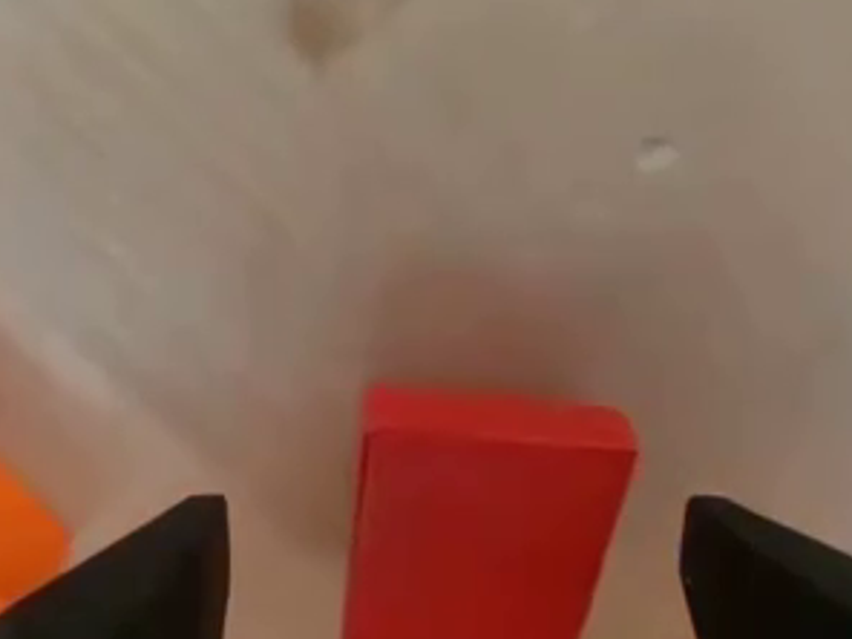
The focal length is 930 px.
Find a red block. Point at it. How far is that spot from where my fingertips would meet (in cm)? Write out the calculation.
Where the fingertips would meet: pixel (472, 528), depth: about 10.9 cm
Red block: pixel (496, 473), depth: about 10.6 cm
Forward = object depth - fingertip depth = 10.6 - 10.9 = -0.3 cm
Right of the fingertips: about 0.2 cm
Down from the fingertips: about -0.7 cm
Straight-line distance = sqrt(forward^2 + right^2 + down^2) = sqrt((-0.3)^2 + 0.2^2 + (-0.7)^2) = 0.8 cm
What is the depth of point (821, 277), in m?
0.109
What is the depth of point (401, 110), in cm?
9.9
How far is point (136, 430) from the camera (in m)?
0.125
